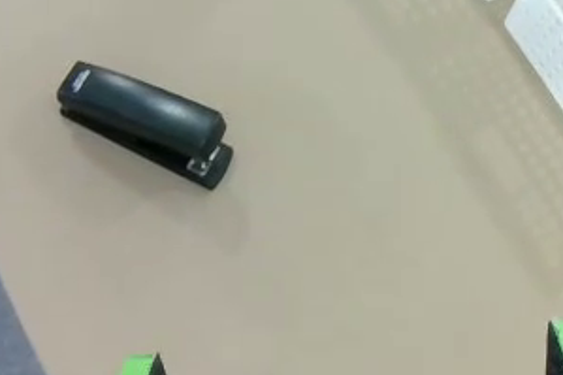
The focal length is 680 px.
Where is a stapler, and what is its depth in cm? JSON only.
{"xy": [147, 123], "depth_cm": 40.2}
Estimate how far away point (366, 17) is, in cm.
51.7
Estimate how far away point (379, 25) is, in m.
0.517
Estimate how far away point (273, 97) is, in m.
0.482
